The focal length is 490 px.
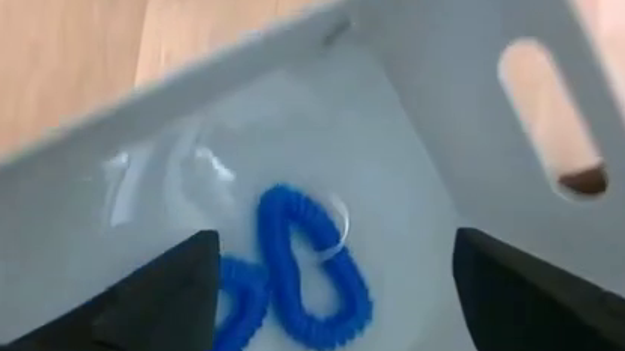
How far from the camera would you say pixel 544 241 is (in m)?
0.185

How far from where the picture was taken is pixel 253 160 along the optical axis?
0.563 ft

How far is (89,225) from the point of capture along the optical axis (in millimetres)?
145

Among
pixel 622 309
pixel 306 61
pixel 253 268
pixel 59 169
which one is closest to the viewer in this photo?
pixel 622 309

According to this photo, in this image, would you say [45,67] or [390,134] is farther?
[390,134]

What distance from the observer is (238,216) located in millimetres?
167

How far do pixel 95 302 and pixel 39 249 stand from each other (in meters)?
0.084

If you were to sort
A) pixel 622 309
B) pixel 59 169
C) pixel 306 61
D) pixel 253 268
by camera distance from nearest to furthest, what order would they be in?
pixel 622 309
pixel 59 169
pixel 253 268
pixel 306 61

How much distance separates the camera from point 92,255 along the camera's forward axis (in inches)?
5.69

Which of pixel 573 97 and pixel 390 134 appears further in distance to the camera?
pixel 390 134

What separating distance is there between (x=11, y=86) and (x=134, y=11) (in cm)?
4.6

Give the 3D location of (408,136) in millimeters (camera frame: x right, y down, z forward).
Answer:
(39, -16, 201)

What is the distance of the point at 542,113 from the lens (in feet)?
0.789

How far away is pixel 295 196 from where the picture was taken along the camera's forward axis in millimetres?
172

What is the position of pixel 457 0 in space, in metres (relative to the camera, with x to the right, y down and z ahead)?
(0.045, -0.055, 0.152)

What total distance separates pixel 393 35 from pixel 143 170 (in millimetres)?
101

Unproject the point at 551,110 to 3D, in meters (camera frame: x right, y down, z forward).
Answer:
(0.118, -0.032, 0.244)

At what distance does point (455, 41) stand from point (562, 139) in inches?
4.47

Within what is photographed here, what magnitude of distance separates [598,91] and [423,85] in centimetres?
5.8

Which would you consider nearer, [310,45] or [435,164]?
[310,45]

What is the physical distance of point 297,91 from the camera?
0.595 ft

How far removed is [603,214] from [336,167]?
0.298ft

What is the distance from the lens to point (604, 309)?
2.77 inches
